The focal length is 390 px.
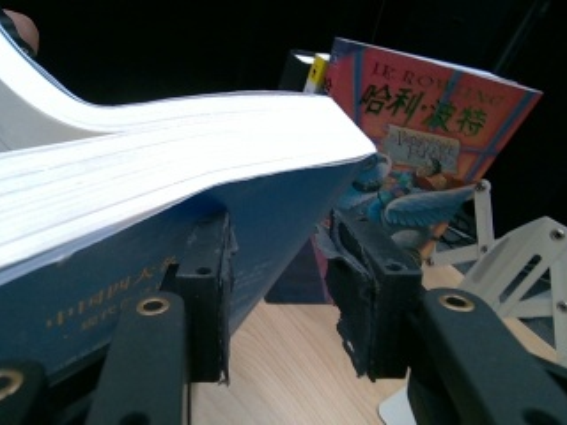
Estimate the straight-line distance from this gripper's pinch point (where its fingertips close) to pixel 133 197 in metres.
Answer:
0.046

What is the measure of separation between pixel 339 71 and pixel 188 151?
219 mm

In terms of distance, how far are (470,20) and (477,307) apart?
1.721 metres

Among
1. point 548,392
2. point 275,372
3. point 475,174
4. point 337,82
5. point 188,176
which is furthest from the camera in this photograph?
point 475,174

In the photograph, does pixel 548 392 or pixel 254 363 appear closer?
pixel 548 392

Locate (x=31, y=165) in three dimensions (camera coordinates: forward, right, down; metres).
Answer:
(0.072, -0.051, -0.009)

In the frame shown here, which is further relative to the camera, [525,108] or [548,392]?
[525,108]

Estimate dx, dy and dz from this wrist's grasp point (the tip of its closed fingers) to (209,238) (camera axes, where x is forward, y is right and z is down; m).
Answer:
(-0.029, -0.014, -0.001)

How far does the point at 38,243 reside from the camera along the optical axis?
2.56 inches

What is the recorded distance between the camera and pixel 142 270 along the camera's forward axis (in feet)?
0.354

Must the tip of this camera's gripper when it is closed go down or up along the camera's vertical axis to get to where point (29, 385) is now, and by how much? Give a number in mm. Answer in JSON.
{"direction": "down", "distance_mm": 17}

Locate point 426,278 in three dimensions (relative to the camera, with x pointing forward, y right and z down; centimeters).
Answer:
(48.7, 17.2, 8.1)

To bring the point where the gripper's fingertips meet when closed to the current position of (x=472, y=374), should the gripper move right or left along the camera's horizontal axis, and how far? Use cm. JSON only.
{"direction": "right", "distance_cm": 2.8}

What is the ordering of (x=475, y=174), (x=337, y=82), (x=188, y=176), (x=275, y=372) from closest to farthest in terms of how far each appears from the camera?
(x=188, y=176), (x=337, y=82), (x=275, y=372), (x=475, y=174)

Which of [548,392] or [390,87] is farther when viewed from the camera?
[390,87]

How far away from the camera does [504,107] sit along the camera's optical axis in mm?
326

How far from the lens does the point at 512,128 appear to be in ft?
1.108

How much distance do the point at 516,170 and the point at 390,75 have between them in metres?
1.648

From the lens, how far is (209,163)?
0.093 m

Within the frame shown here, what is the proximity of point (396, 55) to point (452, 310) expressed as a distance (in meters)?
0.263

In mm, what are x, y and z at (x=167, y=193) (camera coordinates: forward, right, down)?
(83, -26, -4)

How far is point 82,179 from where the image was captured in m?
0.076

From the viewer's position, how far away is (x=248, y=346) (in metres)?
0.332

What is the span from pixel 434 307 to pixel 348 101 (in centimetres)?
25.1

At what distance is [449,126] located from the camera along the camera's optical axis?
0.331 m

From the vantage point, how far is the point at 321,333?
1.205 feet
